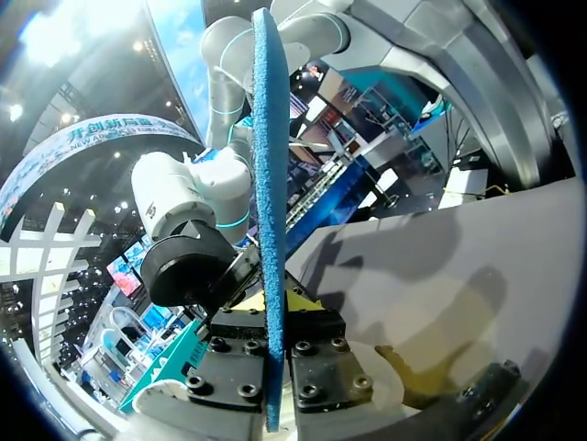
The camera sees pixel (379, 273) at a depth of 0.30 m.
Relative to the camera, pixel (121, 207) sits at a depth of 4.50 m.
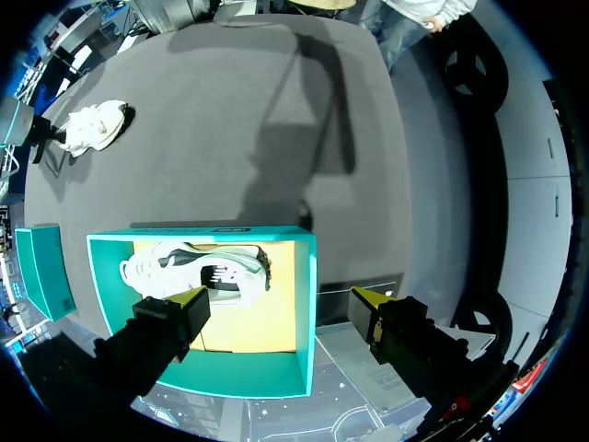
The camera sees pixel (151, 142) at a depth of 0.32 m.
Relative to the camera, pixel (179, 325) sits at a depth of 0.06 m.
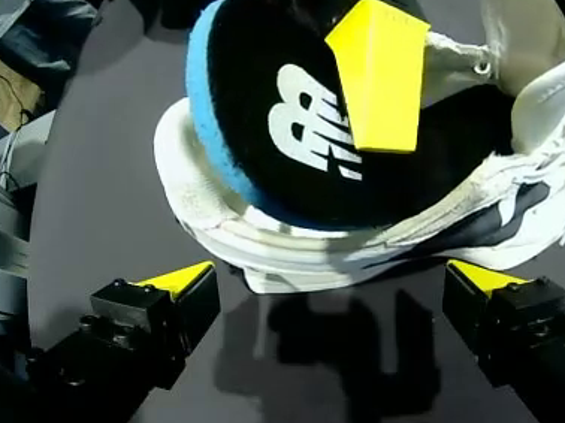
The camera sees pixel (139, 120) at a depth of 0.27 m.
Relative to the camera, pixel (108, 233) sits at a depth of 0.24 m.
